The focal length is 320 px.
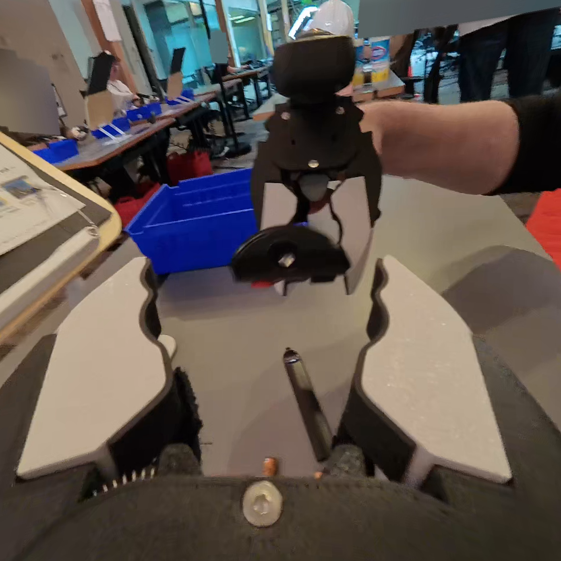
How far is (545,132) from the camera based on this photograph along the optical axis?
346mm

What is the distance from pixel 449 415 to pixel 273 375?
308mm

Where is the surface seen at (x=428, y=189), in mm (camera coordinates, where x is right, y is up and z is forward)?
(289, 182, 660)

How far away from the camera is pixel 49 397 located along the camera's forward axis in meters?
0.067

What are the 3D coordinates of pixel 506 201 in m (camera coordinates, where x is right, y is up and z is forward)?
(1.356, 0.486, 2.052)

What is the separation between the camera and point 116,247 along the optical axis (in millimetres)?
2534

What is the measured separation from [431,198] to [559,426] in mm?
446

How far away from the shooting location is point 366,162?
25.0 cm

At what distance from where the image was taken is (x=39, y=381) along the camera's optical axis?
7.0 cm

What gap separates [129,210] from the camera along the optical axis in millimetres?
2644

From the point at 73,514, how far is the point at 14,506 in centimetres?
1.3

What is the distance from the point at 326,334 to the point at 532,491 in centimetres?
34.4

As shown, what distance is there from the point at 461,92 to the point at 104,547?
2.422 meters

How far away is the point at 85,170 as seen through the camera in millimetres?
2221

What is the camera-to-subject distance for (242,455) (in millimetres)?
297

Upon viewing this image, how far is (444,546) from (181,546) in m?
0.036

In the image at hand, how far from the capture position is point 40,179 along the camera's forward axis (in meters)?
0.352

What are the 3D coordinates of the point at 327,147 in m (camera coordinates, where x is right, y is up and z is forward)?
(0.034, 0.102, 0.249)
